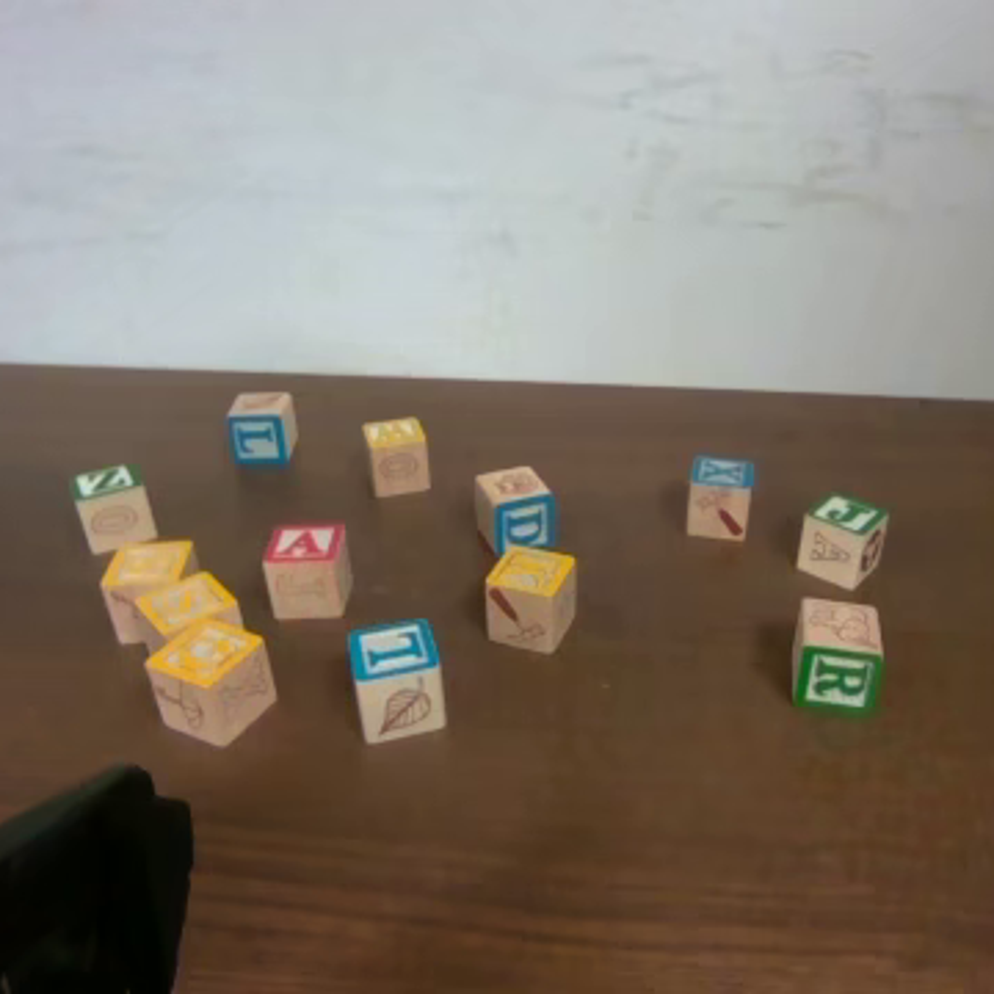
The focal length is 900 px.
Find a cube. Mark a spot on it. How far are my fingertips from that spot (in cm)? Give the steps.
Where the fingertips would meet: at (600, 823), depth ≈ 9.5 cm
Cube: at (208, 672), depth ≈ 31.8 cm
Forward = object depth − fingertip depth = 31.8 − 9.5 = 22.3 cm
Right of the fingertips ≈ -14.0 cm
Down from the fingertips ≈ 2.9 cm
Distance = √(forward² + right² + down²) = √(22.3² + (-14.0)² + 2.9²) = 26.5 cm
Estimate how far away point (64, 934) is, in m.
0.075
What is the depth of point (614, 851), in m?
0.292
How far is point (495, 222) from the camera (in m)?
0.573
